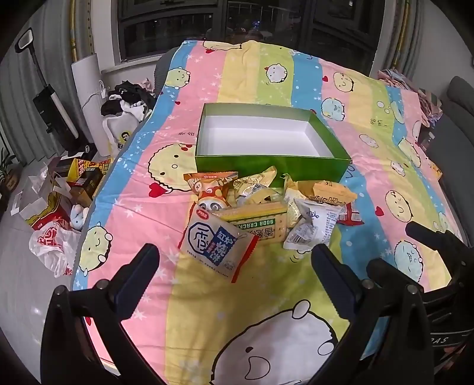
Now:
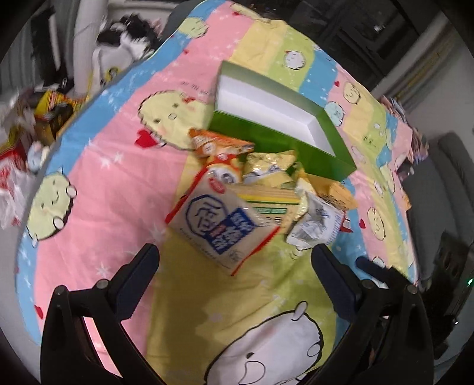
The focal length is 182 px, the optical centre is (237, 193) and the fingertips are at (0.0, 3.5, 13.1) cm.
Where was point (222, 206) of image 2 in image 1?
[209, 228]
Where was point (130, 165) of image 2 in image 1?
[147, 212]
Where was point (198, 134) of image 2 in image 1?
[190, 178]
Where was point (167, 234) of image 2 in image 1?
[180, 256]
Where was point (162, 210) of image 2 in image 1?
[175, 239]
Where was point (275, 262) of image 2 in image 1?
[273, 267]
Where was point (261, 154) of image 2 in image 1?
[245, 178]
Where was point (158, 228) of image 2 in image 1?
[173, 253]
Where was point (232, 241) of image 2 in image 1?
[222, 253]
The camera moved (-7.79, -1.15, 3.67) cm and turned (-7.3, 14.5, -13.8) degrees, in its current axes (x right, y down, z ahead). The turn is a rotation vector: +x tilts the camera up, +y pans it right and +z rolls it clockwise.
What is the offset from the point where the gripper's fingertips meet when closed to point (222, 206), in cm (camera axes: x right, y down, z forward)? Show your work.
Match in image 1: (209, 228)
Lens distortion: small
Without the rotation = (209, 228) rotated by (7.3, -14.5, 13.8) degrees = (155, 192)
Disparity in x = 155 - 222 = -67 px
Pixels from centre = 155 - 237 = -82 px
Depth = (focal length * move right - pixels from centre * move ahead) / disparity = (182 * (-7.79) - (-82) * 3.67) / (-67) = (-1417.78 - (-300.94)) / (-67) = -1116.84 / (-67) = 16.7 cm
Right of the camera = (x - centre x) * depth / focal length = (222 - 237) * 16.7 / 182 = -1.4 cm
Down from the camera = (y - centre y) * depth / focal length = (206 - 193) * 16.7 / 182 = 1.2 cm
From the fingertips = (right, down, depth) - fingertips = (-1.4, 1.2, 16.7) - (0.0, 3.5, 13.1) = (-1.4, -2.3, 3.6) cm
Would closing now pinch that exact spot? no
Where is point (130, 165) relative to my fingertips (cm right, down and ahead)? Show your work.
Match in image 1: (147, 212)
Lens distortion: large, but it has little effect on this depth
Without the rotation = (147, 212) rotated by (7.3, -14.5, 13.8) degrees = (80, 158)
Disparity in x = 80 - 130 = -50 px
Pixels from centre = 80 - 237 = -157 px
Depth = (focal length * move right - pixels from centre * move ahead) / disparity = (182 * (-7.79) - (-157) * 3.67) / (-50) = (-1417.78 - (-576.19)) / (-50) = -841.59 / (-50) = 16.8 cm
Right of the camera: about -11.4 cm
Down from the camera: about -3.0 cm
From the fingertips = (right, down, depth) - fingertips = (-11.4, -3.0, 16.8) - (0.0, 3.5, 13.1) = (-11.4, -6.5, 3.7) cm
Would closing now pinch that exact spot? no
